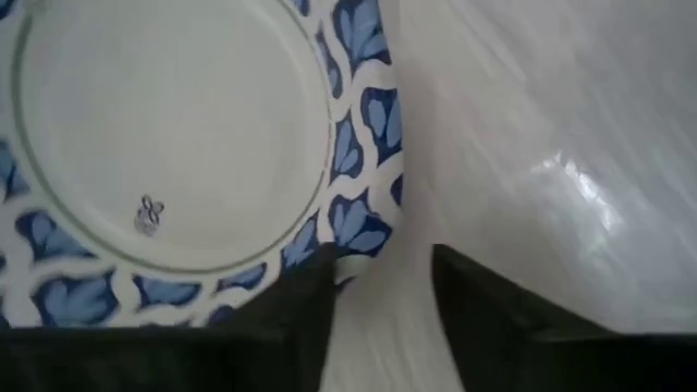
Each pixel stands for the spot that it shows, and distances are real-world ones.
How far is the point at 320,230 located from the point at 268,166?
4.4 cm

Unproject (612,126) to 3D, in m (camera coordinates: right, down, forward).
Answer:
(0.096, -0.026, 0.127)

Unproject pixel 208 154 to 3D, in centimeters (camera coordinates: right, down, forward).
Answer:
(-6.6, -2.0, 16.2)

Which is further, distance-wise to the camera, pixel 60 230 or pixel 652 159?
pixel 60 230

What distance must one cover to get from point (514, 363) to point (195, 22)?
0.595 ft

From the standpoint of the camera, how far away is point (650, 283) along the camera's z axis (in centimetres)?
11.5

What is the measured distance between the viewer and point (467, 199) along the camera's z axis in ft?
0.472

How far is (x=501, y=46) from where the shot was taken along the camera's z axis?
15.0 centimetres

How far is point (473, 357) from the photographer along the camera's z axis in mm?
77

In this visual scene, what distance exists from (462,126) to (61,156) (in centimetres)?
18.9

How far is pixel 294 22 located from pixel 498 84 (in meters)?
0.091

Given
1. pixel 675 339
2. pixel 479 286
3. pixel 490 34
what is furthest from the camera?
pixel 490 34

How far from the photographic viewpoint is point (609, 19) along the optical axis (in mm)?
134

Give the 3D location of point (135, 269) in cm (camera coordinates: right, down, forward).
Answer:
(-9.8, 3.3, 15.9)

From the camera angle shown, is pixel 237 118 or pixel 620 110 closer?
pixel 620 110

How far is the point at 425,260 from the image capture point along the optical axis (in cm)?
14.7

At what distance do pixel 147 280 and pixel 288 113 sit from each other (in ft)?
0.321

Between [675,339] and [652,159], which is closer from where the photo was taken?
[675,339]

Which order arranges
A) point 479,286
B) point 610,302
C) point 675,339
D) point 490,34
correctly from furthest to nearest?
point 490,34 > point 610,302 > point 479,286 > point 675,339

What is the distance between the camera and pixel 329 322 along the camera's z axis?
92mm

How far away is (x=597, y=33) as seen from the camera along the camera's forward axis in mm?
135

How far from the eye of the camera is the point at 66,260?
15.8 cm

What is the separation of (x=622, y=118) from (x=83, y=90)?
23.6 cm

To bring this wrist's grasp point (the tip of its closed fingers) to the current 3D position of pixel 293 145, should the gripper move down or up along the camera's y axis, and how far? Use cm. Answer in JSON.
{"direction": "up", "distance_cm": 4.1}

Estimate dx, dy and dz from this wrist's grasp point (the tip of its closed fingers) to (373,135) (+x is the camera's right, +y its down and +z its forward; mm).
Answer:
(-3, -39, 11)

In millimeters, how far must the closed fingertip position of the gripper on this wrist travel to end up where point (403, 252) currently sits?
44

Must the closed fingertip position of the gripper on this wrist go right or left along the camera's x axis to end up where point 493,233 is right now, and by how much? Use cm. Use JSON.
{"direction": "right", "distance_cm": 4.6}
